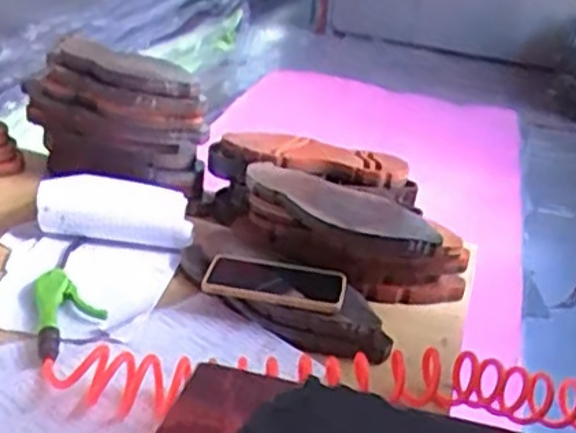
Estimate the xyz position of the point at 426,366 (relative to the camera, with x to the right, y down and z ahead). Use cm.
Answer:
(14.8, 16.0, 82.1)

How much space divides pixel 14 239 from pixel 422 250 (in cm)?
53.9

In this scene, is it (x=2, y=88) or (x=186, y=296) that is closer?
(x=186, y=296)

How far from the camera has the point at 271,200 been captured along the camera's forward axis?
3.303ft

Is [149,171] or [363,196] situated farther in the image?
[149,171]

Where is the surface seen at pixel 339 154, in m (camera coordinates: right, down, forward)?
(0.074, -0.088, 1.089)

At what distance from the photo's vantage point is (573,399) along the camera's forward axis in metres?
0.883

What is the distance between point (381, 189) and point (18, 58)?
1.832 m

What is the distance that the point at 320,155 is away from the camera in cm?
109.5

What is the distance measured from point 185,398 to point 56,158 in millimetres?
650

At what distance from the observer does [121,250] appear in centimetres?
100.6

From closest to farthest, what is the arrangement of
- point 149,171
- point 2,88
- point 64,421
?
point 64,421
point 149,171
point 2,88

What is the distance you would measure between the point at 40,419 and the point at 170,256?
0.334 metres

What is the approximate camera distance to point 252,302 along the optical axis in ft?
2.961

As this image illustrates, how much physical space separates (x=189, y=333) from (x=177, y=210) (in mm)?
232

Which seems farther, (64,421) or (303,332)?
(303,332)

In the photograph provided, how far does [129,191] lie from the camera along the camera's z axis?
42.07 inches

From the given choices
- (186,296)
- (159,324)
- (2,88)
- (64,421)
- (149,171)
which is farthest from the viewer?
(2,88)

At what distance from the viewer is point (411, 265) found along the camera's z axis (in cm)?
96.2

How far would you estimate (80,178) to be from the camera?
1.054 metres

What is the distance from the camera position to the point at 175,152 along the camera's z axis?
1.115m

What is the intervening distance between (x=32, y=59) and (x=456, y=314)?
1.913 m

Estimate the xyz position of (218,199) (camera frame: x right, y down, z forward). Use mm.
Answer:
(-106, -26, 1156)
